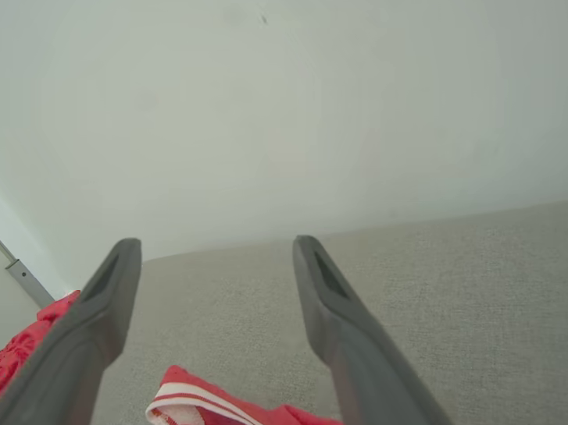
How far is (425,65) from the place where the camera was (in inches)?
18.56

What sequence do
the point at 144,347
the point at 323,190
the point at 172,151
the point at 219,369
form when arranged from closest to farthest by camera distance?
the point at 219,369, the point at 144,347, the point at 323,190, the point at 172,151

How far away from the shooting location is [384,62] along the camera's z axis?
0.486 meters

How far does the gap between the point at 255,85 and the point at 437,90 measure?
23.3cm

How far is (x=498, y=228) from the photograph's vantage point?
13.69 inches

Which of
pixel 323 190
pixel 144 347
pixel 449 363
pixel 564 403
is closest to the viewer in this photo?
pixel 564 403

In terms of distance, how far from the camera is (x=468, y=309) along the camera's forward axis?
0.273 meters

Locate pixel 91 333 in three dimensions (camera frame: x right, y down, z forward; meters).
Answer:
(-0.039, 0.025, 0.073)

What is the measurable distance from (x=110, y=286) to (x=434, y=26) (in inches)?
18.59

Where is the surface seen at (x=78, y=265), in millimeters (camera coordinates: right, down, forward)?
(-556, 141, 976)

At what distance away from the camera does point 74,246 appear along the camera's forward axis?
94.0 centimetres

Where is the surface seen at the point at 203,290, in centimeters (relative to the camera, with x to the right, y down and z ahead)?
(-9.6, 9.3, 45.0)

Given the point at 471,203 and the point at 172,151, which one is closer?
the point at 471,203

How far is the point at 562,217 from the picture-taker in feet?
1.072

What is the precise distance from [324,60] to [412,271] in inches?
11.95

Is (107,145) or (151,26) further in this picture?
(107,145)

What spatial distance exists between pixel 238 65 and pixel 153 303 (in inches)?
13.81

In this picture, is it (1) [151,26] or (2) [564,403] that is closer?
(2) [564,403]

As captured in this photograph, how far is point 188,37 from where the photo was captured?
561 mm

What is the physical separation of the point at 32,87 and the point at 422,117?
2.368 feet

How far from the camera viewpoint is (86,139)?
0.738m

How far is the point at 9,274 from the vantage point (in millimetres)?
986
